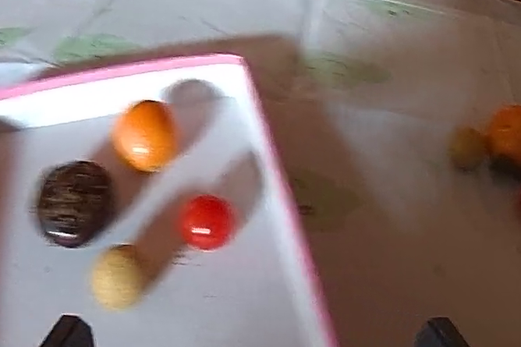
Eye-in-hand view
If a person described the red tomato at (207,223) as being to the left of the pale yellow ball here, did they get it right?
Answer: No
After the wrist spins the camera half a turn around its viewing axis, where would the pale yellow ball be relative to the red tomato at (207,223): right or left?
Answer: Right
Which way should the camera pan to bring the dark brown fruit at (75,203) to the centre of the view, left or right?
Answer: Left
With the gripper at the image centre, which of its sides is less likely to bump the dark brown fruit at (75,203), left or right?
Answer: Right
